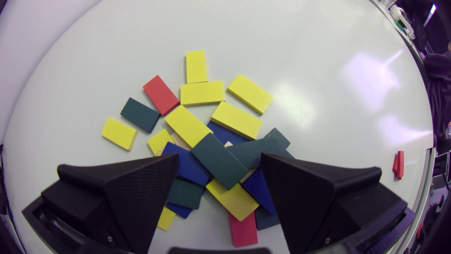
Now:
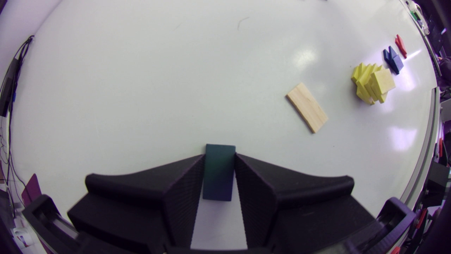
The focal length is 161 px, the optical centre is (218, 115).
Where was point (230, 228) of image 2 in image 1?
out of view
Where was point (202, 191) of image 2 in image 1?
out of view
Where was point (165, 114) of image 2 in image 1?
out of view
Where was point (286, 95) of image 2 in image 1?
out of view
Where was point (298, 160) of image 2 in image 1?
out of view
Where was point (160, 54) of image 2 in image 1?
out of view
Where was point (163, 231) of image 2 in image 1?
on the gripper
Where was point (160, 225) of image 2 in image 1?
on the gripper
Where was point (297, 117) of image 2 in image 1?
out of view
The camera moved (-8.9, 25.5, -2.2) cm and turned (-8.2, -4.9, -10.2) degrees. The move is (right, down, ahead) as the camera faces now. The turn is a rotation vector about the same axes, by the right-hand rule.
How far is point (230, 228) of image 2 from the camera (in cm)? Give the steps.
Same point in image 1: out of view, so can't triangulate
Depth ≈ 10.4 cm
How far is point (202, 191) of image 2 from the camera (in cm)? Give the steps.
Same point in image 1: out of view, so can't triangulate
Depth ≈ 12.4 cm
